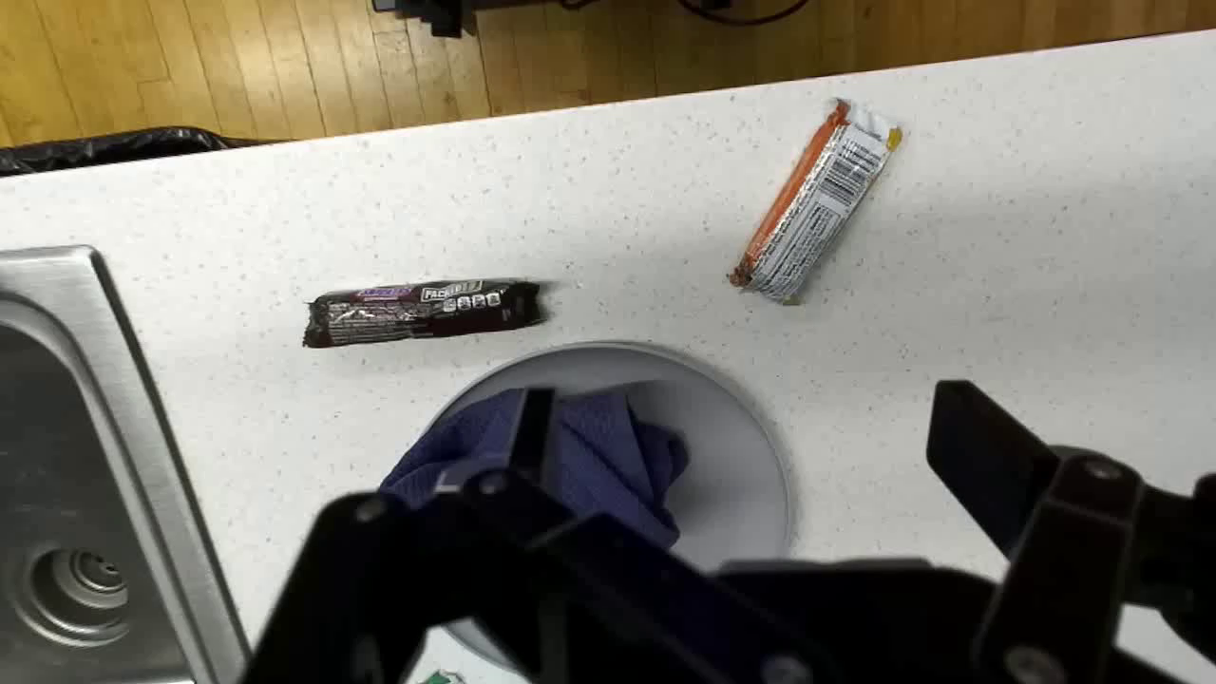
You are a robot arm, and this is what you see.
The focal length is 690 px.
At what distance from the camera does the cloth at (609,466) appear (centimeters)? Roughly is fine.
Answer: 39 cm
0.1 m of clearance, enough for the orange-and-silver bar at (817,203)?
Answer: Yep
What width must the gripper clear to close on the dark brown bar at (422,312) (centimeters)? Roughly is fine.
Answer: 3 cm
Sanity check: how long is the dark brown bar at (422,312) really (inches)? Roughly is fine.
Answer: 5 in
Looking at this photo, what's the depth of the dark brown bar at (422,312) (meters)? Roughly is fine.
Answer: 0.40 m
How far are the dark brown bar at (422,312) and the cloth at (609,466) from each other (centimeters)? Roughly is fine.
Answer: 14 cm
